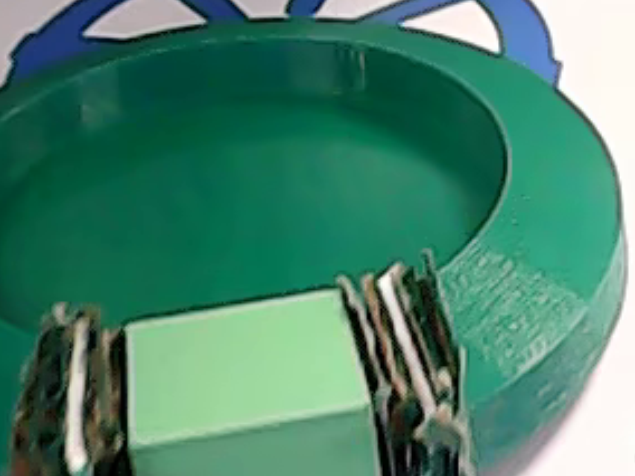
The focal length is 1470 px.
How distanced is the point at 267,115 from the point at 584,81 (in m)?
0.062

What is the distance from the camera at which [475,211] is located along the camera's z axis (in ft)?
0.795

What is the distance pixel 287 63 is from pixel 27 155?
4.9 centimetres

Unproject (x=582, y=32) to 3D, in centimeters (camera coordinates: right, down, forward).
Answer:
(5.4, -4.2, 29.7)

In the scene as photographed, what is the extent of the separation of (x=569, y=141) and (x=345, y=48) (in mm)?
52

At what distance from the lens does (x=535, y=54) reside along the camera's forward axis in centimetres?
29.0

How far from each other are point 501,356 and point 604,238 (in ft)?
0.102

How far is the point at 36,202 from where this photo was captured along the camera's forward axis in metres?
0.256

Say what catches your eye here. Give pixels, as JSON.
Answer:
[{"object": "lid", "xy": [233, 220]}]

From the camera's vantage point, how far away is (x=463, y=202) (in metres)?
0.246

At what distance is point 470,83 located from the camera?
249 mm

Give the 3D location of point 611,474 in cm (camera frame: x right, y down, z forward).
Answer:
(4.0, 3.2, 19.7)

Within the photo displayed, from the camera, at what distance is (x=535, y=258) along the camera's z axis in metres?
0.207

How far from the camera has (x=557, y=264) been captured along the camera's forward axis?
0.674 ft

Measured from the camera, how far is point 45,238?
248 mm

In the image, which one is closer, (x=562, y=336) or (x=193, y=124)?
(x=562, y=336)
